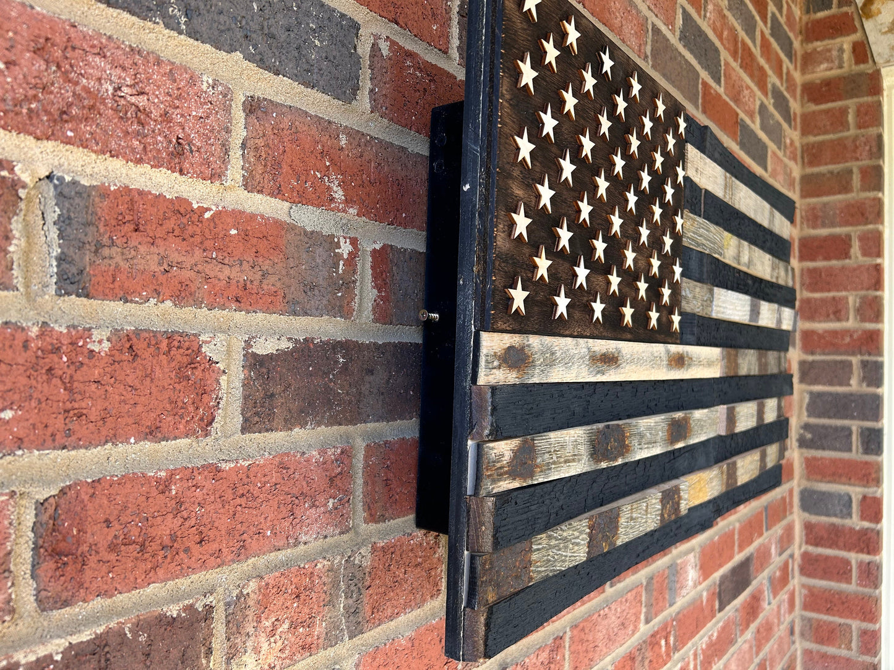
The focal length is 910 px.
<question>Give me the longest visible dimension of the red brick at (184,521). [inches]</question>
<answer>7.2 inches</answer>
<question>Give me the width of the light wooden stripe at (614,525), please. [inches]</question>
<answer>1.2 inches</answer>
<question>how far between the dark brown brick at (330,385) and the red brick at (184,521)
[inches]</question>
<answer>5.2 inches</answer>
